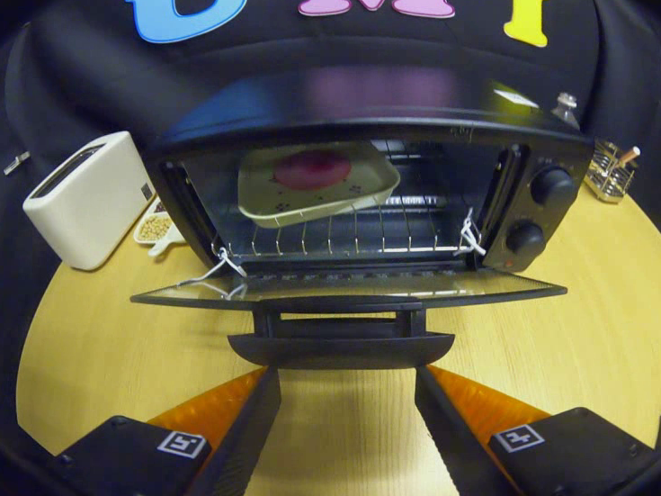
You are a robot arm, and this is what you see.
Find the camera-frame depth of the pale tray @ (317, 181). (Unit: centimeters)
~29.3 cm
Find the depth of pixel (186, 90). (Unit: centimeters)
~57.6 cm
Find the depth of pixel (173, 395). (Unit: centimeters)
~22.1 cm
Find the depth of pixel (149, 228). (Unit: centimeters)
~38.5 cm
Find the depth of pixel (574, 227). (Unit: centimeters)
~31.4 cm
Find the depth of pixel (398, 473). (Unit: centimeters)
~15.9 cm
